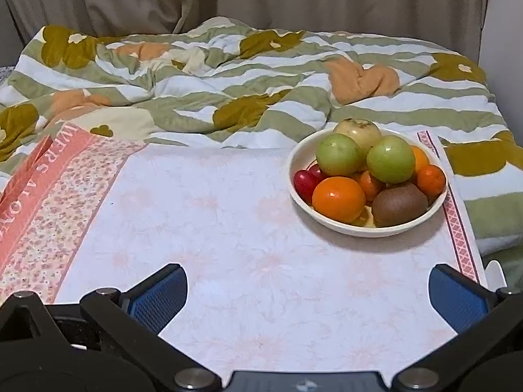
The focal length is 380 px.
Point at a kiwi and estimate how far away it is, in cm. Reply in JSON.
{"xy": [397, 205], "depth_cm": 41.0}
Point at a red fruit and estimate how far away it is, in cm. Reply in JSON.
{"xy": [303, 180], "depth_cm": 44.6}
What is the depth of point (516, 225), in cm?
60.2
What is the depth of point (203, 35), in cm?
132.9
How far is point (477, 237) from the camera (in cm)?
61.5
